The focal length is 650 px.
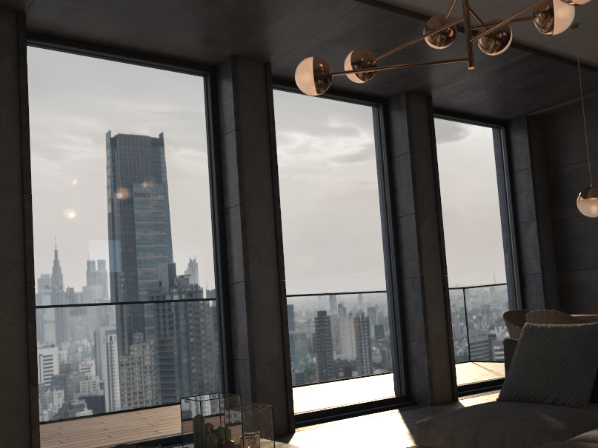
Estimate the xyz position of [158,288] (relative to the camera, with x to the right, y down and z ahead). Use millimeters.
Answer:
(-1061, 487, 4926)

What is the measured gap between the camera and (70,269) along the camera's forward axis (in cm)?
457

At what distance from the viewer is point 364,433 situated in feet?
15.8

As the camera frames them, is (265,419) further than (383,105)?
No

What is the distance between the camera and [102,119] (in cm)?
489

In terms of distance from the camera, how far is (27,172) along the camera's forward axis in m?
4.23

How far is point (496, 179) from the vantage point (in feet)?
24.6

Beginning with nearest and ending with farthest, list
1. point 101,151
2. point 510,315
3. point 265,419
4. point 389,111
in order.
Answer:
point 265,419 → point 101,151 → point 510,315 → point 389,111

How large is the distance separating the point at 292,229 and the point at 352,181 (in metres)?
0.88

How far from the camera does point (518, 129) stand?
7.56m

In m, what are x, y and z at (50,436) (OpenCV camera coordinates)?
(-1.66, 1.42, 4.32)

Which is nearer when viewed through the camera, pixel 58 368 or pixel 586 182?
pixel 58 368

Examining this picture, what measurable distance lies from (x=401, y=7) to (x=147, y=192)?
7.56ft

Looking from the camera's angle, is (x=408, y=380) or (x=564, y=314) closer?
(x=564, y=314)

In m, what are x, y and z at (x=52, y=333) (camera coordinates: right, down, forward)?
(-1.67, 0.75, 4.44)

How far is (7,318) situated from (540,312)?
3482mm

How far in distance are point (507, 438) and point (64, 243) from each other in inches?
126

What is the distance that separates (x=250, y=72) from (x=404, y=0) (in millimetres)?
1390

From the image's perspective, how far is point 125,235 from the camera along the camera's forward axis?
4.85m

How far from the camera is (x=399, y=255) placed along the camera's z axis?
6.36 m

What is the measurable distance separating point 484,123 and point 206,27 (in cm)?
386

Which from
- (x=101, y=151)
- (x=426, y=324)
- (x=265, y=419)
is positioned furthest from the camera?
(x=426, y=324)

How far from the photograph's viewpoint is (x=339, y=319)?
587 centimetres
